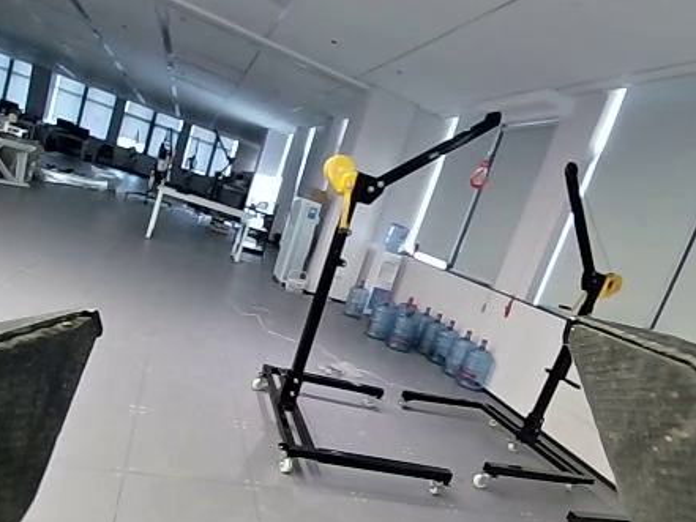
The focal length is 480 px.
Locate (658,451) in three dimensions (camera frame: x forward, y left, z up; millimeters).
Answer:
(69, -45, -28)

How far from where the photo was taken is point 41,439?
0.079 metres

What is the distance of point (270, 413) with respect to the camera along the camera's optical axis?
7.794 feet

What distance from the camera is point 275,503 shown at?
170.5 centimetres

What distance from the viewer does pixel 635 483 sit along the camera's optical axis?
74mm

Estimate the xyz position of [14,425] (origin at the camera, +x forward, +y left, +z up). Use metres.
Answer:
(0.071, 0.050, -0.025)

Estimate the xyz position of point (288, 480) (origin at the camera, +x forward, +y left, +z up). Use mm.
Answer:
(1872, 240, -879)

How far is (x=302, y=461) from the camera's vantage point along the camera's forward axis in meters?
2.034

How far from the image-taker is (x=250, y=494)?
1.716 meters

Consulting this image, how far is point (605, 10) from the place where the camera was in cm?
262.7

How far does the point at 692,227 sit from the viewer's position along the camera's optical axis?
8.954ft

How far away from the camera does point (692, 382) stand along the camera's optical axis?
6.3cm
